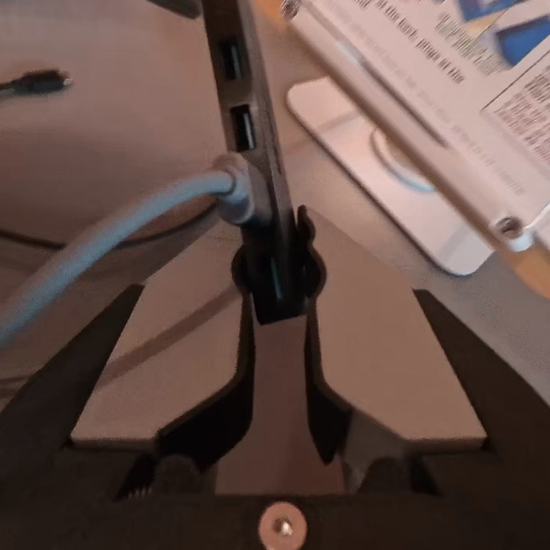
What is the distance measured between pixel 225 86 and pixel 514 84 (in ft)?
0.649

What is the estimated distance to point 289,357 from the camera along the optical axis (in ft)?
0.770

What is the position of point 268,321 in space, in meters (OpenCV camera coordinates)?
(-0.001, 0.011, 0.107)

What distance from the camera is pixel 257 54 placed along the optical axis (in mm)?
112

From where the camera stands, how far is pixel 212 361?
7.8 centimetres

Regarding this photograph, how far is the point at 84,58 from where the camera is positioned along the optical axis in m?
0.293

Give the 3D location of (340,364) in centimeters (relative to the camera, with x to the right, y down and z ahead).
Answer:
(1.2, 1.6, 7.8)

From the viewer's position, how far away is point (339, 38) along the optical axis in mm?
251

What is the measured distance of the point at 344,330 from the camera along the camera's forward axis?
8.5 cm

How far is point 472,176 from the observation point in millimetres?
221

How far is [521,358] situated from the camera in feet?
0.993

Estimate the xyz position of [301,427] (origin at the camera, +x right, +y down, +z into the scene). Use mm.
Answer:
(14, 77, 218)

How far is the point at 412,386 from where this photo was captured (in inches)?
2.90
